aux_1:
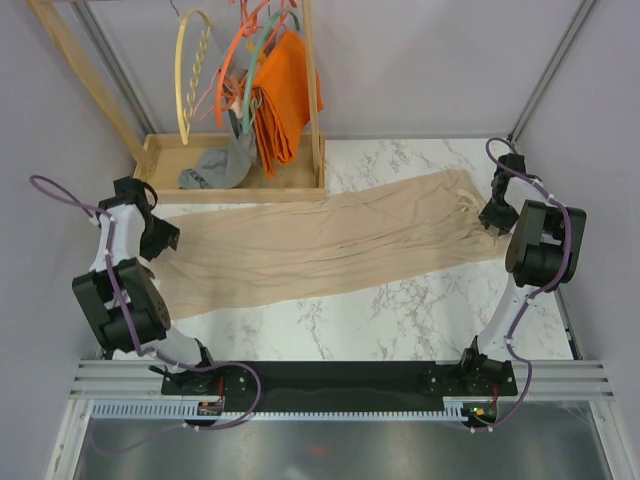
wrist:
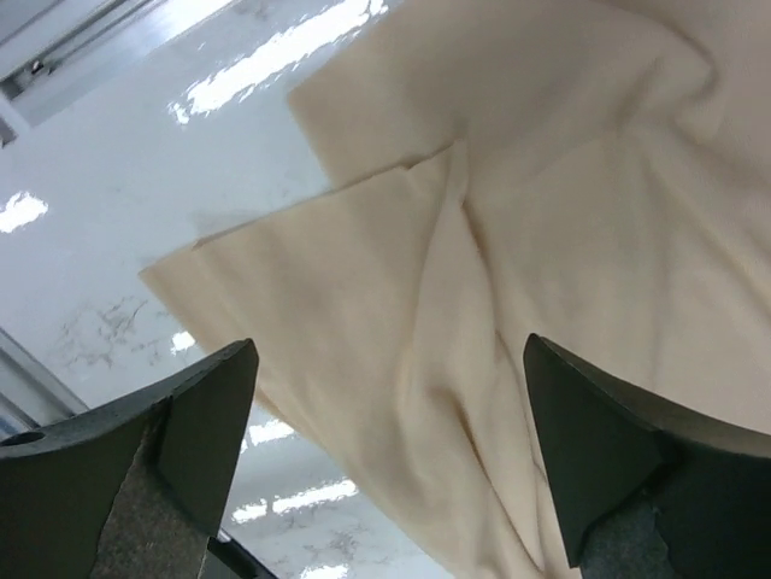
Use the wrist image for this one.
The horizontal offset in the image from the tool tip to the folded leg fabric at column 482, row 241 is 4.3 centimeters right.
